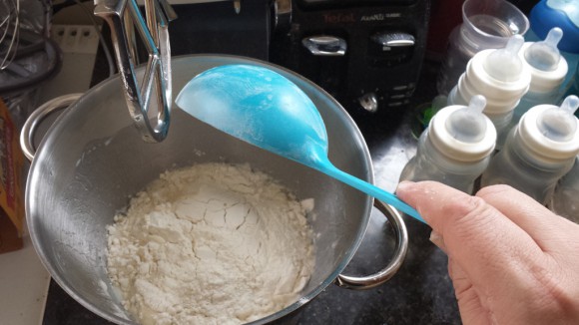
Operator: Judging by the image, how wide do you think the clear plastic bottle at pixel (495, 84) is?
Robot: Approx. 0.059 m.
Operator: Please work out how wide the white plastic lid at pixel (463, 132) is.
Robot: Approx. 0.056 m.
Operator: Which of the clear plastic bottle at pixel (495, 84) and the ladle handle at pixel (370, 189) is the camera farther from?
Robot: The clear plastic bottle.
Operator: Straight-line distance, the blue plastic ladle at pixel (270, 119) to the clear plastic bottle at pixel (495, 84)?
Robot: Approx. 0.203 m.
